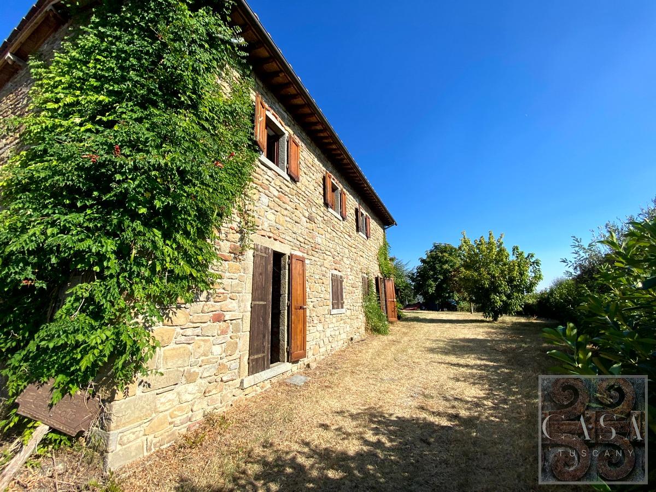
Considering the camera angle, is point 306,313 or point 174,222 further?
point 306,313

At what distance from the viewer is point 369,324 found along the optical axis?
10.6 metres

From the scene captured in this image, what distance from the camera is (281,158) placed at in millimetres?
6062

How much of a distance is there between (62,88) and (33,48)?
2.65 metres

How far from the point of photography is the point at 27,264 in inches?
106

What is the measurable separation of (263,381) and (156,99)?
13.9 ft

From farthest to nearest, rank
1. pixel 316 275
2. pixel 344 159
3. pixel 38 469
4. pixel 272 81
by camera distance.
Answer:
1. pixel 344 159
2. pixel 316 275
3. pixel 272 81
4. pixel 38 469

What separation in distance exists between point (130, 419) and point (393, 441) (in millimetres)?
2750

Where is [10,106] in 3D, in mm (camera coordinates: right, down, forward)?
(-5189, -2271, 4645)

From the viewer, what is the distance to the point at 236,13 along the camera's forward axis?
434cm

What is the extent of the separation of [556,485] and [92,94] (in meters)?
5.83

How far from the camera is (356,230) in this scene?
10625 mm

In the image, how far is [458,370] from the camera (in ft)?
19.1

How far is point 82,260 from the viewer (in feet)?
8.78

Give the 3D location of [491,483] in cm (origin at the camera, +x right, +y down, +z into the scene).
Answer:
(143, 208, 249)

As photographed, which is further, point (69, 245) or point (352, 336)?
point (352, 336)

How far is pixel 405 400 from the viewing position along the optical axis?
14.2 feet

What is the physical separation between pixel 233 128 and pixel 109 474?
428 centimetres

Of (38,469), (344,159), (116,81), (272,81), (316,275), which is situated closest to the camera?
(38,469)

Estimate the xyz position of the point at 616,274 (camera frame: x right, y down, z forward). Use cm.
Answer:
(182, 18, 179)

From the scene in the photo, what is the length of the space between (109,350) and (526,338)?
11094 millimetres

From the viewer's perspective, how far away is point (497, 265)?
1445 centimetres
